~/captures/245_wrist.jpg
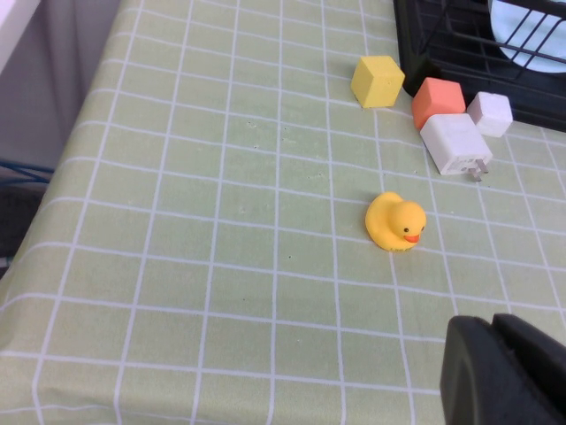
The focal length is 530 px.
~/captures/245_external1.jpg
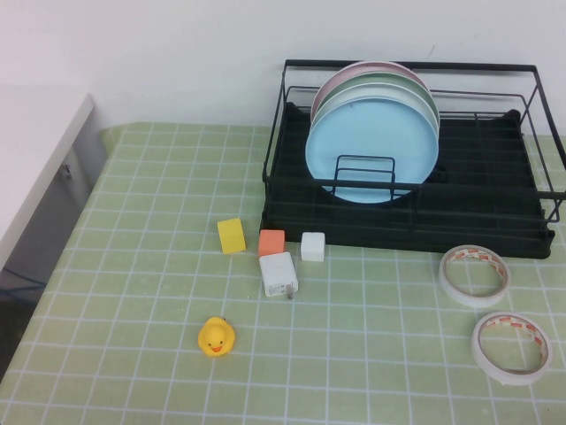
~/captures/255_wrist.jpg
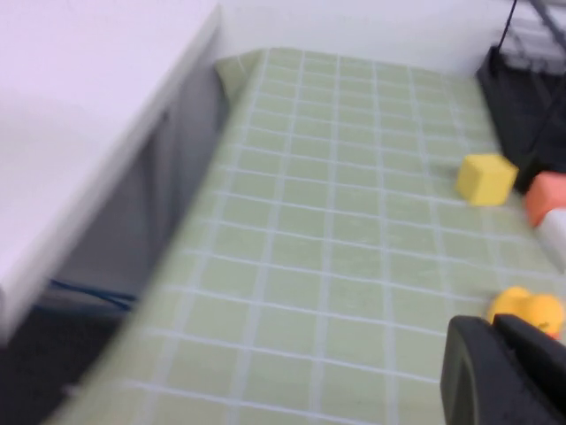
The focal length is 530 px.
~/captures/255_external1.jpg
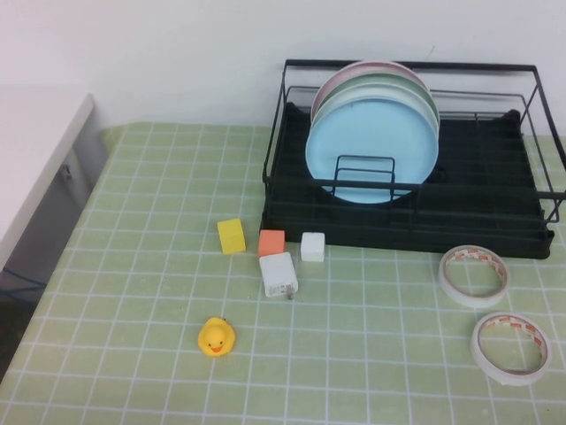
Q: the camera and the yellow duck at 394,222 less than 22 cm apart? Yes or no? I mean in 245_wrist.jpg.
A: no
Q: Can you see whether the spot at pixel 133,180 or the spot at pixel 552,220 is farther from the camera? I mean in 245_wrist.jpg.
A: the spot at pixel 552,220
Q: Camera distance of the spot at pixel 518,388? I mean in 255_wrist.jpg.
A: 8.1 cm
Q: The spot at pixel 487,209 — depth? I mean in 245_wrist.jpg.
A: 48.8 cm
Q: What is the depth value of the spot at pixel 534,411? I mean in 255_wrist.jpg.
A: 7.5 cm
